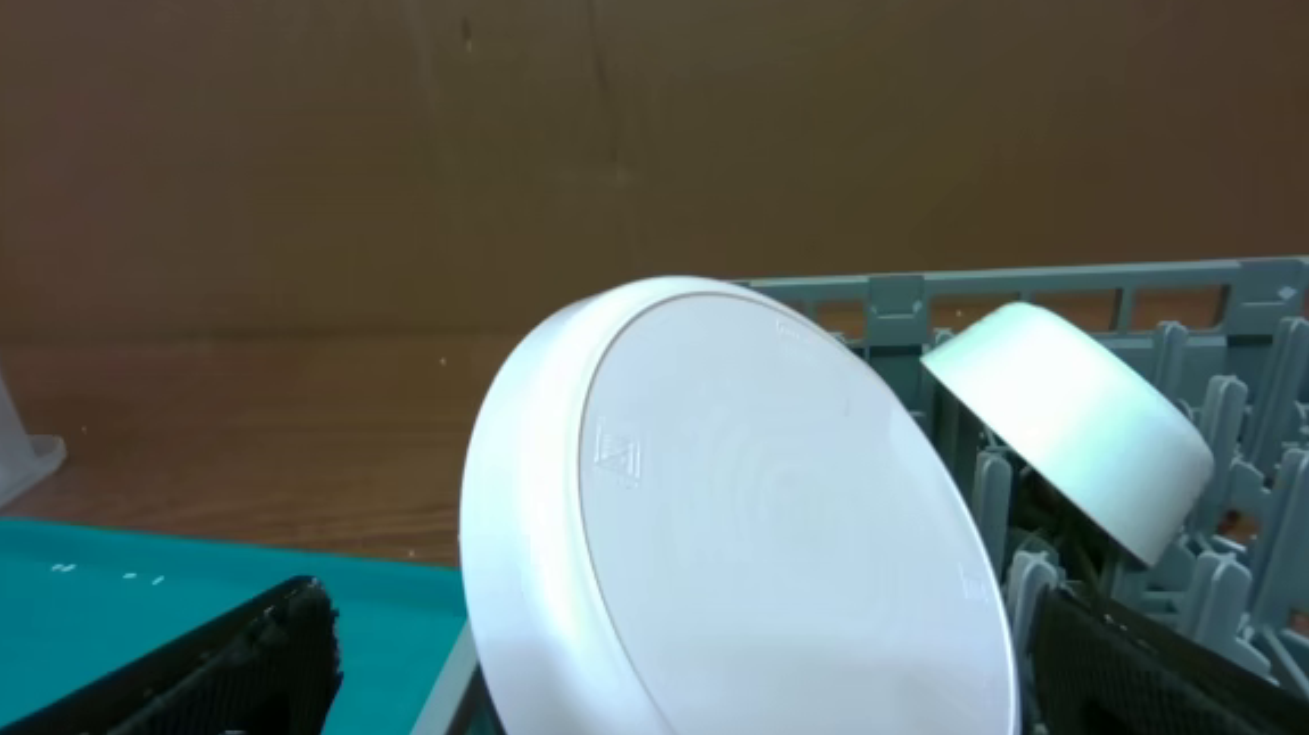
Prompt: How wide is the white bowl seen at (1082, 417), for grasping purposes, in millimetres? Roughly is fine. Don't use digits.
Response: forty-nine millimetres

